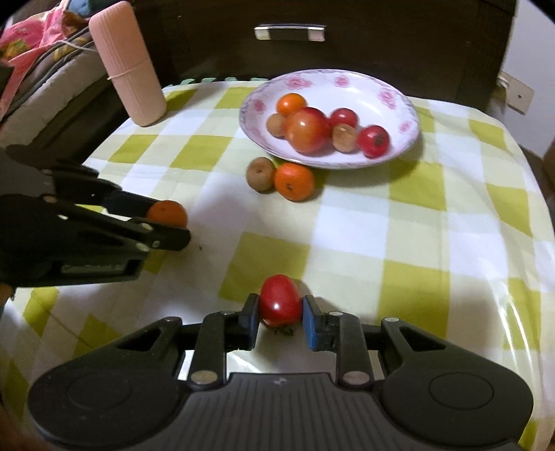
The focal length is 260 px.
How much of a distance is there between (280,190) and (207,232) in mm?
71

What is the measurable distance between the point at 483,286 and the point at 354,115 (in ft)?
0.64

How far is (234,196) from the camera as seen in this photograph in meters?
0.23

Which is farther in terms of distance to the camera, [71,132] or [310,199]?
[71,132]

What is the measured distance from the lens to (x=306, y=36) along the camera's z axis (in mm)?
248

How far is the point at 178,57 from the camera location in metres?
0.34

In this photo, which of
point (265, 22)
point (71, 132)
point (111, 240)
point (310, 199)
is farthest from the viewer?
point (71, 132)

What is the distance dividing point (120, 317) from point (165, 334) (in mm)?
146

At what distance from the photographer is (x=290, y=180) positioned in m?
0.20

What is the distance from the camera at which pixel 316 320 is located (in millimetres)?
105

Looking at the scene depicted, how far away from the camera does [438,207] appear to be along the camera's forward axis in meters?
0.20

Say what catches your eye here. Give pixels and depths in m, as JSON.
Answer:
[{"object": "red tomato", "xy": [279, 300], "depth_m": 0.138}, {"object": "cloth", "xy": [434, 226], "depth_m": 0.191}]

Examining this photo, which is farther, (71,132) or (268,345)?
(71,132)

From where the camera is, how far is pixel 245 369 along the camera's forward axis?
6.21 inches

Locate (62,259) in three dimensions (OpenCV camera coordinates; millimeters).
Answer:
(-85, 7, 74)

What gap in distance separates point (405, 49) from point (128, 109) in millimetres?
375

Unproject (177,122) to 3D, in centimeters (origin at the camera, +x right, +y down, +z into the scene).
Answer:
(-14.0, -16.3, 30.6)

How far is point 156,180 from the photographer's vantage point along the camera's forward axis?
0.25 meters
